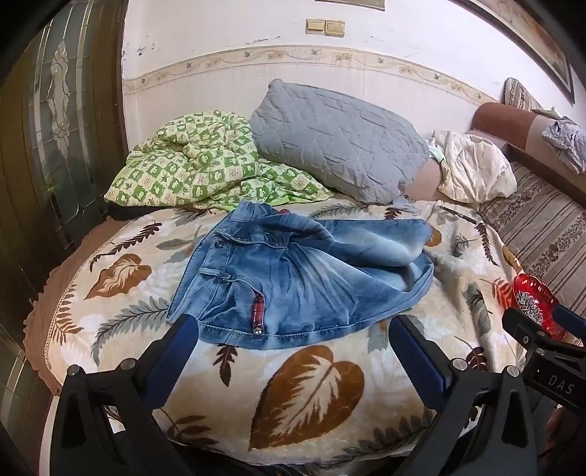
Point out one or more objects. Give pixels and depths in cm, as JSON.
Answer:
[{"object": "leaf-patterned blanket", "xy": [311, 385], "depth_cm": 22.4}]

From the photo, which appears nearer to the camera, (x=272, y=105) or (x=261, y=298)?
(x=261, y=298)

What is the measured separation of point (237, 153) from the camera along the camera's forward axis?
0.595 metres

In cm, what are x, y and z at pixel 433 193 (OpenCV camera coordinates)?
(53.5, -21.4, 70.9)

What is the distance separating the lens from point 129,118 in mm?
803

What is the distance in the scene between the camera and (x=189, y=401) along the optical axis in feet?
0.646

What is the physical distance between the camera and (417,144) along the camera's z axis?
623mm

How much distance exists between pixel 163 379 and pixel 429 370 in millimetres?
102

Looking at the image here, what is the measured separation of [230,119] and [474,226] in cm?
91.3

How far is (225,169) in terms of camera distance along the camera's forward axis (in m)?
0.550

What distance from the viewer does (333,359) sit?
25.1cm

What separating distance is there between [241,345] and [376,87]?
1077 mm

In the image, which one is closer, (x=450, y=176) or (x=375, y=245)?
(x=375, y=245)

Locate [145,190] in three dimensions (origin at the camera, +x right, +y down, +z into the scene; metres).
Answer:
(-0.412, -0.167, 0.518)

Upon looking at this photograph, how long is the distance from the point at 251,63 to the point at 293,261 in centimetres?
93.7

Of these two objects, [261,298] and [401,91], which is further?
[401,91]

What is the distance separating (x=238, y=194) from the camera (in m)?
0.595

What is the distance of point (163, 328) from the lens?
0.274 m
